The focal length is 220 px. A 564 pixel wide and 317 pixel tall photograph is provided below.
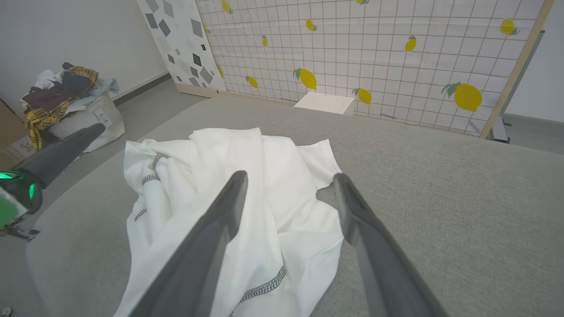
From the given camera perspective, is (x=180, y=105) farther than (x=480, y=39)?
Yes

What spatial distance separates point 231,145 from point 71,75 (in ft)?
4.479

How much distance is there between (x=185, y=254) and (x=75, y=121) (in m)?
1.555

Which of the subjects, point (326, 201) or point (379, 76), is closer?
point (326, 201)

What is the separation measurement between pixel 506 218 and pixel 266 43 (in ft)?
3.307

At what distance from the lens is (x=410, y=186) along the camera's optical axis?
0.888 ft

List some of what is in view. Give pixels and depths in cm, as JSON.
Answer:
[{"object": "garment", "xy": [273, 176], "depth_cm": 27.4}]

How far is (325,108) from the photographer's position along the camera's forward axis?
2.918 ft

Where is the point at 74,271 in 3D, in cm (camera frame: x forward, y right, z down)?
(27.6, -27.4, 15.3)

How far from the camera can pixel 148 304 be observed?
52 mm

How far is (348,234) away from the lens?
0.087 m

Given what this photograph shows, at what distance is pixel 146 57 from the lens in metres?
1.783

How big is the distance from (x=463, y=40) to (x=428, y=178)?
602 millimetres

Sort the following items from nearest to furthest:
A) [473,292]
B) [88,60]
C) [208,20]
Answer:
[473,292]
[208,20]
[88,60]

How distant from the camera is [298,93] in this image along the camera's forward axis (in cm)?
106.8

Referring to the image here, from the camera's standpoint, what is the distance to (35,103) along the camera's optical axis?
1.009 m

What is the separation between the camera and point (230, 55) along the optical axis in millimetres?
1150

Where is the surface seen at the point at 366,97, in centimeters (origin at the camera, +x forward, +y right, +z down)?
(88.6, 35.0, -24.2)
